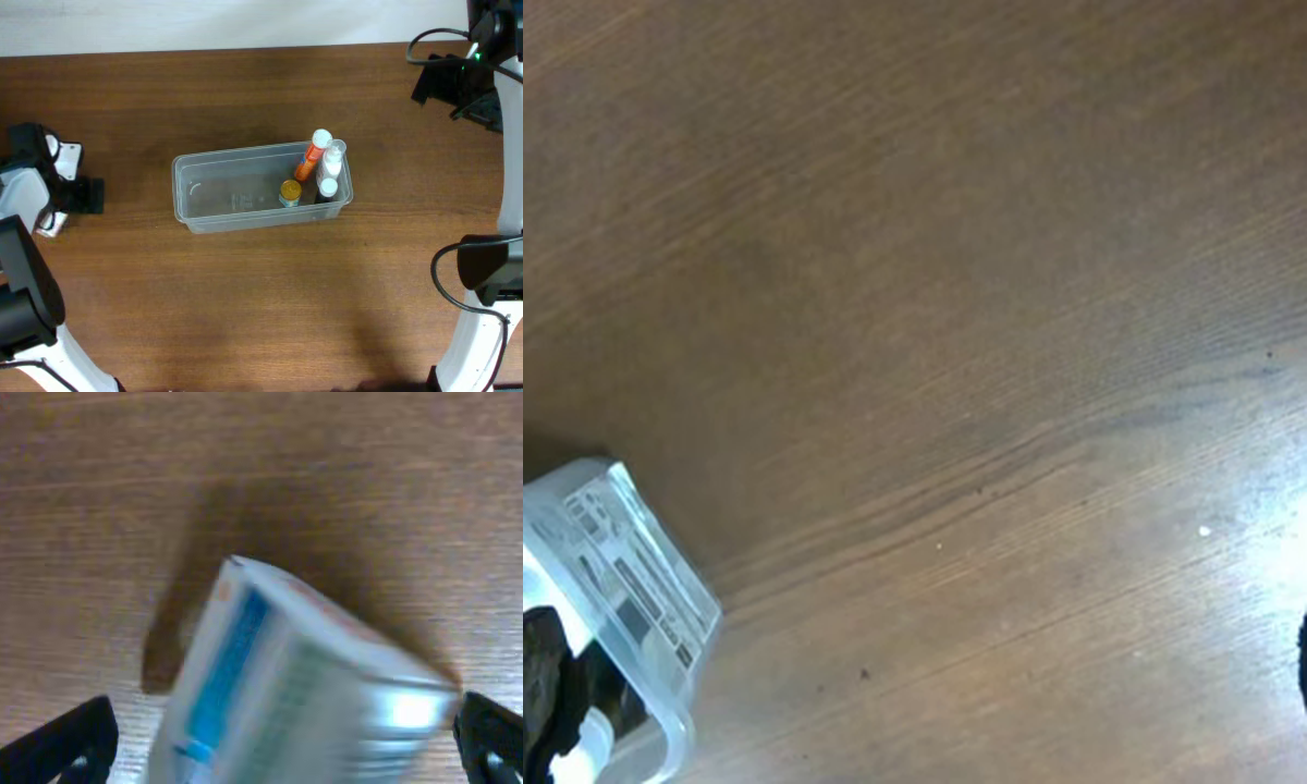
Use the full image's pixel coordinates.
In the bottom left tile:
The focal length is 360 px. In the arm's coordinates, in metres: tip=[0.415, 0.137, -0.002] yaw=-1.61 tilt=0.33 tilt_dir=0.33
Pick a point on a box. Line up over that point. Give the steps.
Box: at (288, 686)
Where the gripper would land: (286, 713)
Gap right in the image ≈ 0.003 m
Gap up in the image ≈ 0.016 m
Image right, in the arm's axes = (cos(yaw), sin(yaw)) = (cos(-1.61), sin(-1.61)) = (-0.039, -0.999)
Image up, in the arm's axes = (-sin(yaw), cos(yaw)) = (0.999, -0.039)
Move = gap right × image right + gap up × image up = 0.003 × (-0.039, -0.999) + 0.016 × (0.999, -0.039) = (0.016, -0.004) m
Target = tip + move = (0.415, 0.137) + (0.016, -0.004) = (0.431, 0.133) m
Distance to move = √(0.016² + (-0.004)²) = 0.016 m
Lined up already (within 0.02 m)? 0.016 < 0.02, so yes
